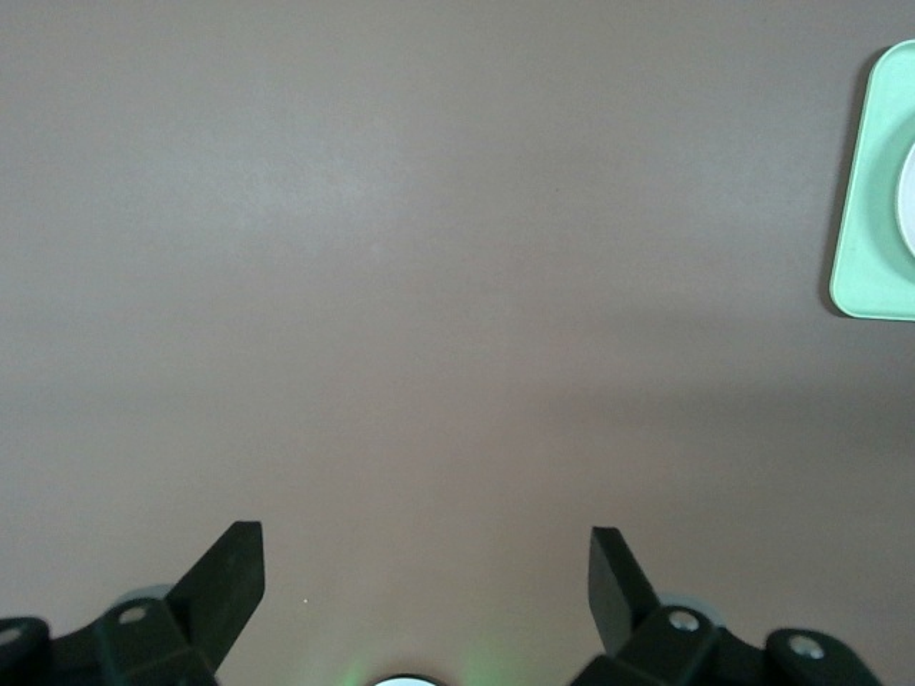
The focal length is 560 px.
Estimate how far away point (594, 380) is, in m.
0.605
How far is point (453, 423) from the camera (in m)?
0.620
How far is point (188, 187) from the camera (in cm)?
58.8
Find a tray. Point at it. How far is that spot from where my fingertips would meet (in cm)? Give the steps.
Where the fingertips would meet: pixel (427, 558), depth ≈ 16.4 cm
Tray: pixel (872, 286), depth ≈ 57.1 cm
Ahead = object depth - fingertip depth = 57.1 - 16.4 = 40.7 cm
Right of the fingertips ≈ 43.8 cm
Down from the fingertips ≈ -12.7 cm
Straight-line distance = √(ahead² + right² + down²) = √(40.7² + 43.8² + (-12.7)²) = 61.1 cm
